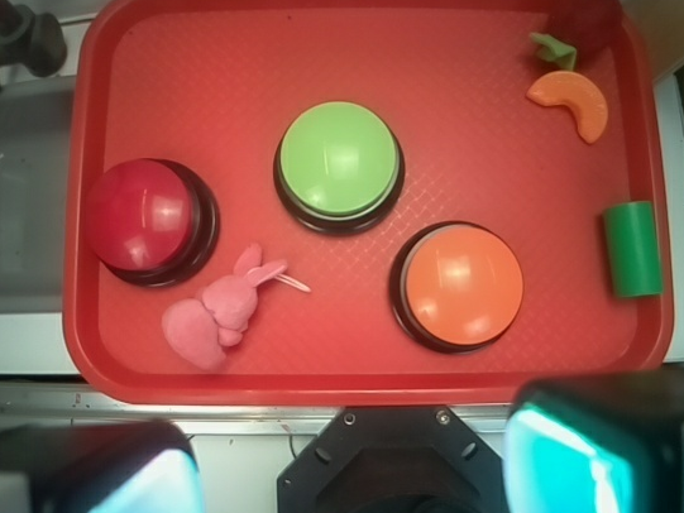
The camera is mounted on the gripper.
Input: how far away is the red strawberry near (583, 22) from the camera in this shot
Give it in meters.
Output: It's about 0.263 meters away.
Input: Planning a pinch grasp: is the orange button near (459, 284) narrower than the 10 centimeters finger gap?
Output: yes
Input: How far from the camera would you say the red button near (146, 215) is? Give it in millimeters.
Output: Somewhere near 244 millimeters.
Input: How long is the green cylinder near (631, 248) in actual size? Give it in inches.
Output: That's around 2.4 inches.
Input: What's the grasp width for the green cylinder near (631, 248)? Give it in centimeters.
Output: It's about 3.2 centimeters across.
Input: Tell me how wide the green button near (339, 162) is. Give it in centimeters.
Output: I'd estimate 7.9 centimeters.
